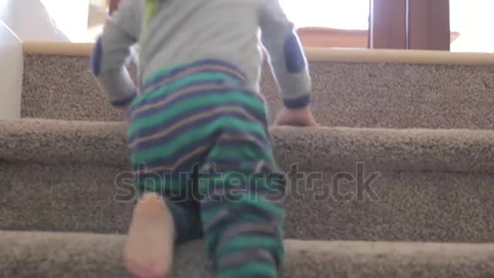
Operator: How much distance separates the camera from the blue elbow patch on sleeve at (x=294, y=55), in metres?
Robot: 1.507 metres.
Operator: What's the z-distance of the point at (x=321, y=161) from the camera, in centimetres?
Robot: Maybe 156.3 centimetres.
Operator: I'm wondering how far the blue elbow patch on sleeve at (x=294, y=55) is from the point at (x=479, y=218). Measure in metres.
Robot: It comes to 0.395 metres.
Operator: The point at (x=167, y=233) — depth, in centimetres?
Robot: It's about 132.5 centimetres away.
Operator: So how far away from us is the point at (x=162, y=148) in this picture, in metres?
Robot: About 1.377 metres from the camera.
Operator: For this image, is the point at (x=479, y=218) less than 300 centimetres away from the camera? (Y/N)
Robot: Y
